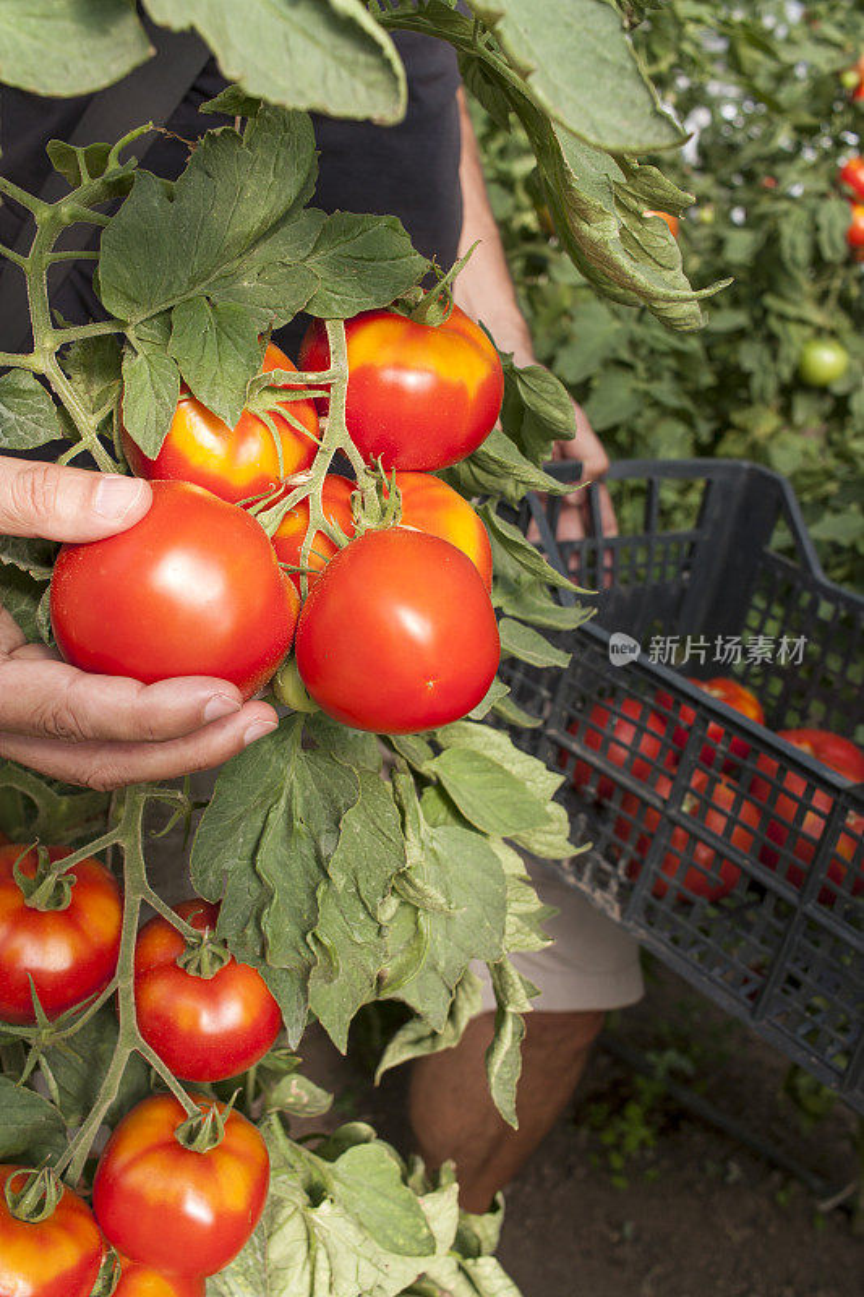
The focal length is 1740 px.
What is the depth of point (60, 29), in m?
0.43
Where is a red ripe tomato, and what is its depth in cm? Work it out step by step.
Position in the image: (177, 595)
Opposite edges: (51, 599), (294, 592)
Size in the image = √((294 − 51)² + (599 − 592)²) = 243 px
Real size ≈ 7.8 cm
Distance = focal length × real size ÷ size in the image = 1740 × 7.8 ÷ 243 = 55.9 cm
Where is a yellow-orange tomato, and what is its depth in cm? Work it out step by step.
Position in the image: (414, 386)
Opposite edges: (303, 342), (496, 417)
Size in the image = √((496 − 303)² + (417 − 342)²) = 207 px
Real size ≈ 7.3 cm
Distance = focal length × real size ÷ size in the image = 1740 × 7.3 ÷ 207 = 61.4 cm
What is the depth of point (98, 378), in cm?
61.2
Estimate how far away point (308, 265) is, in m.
0.60
